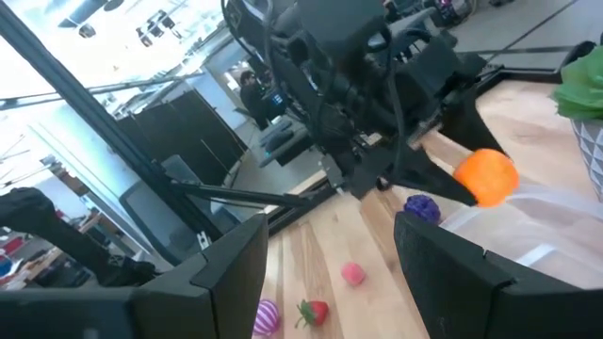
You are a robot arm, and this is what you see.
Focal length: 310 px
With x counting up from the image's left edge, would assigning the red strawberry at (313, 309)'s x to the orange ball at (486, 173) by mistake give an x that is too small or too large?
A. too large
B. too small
B
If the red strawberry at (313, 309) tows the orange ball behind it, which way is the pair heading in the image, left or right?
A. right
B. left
B
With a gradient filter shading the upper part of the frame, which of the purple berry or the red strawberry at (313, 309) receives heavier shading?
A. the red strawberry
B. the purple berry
B
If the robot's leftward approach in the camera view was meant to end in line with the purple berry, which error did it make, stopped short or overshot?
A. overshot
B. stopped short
A
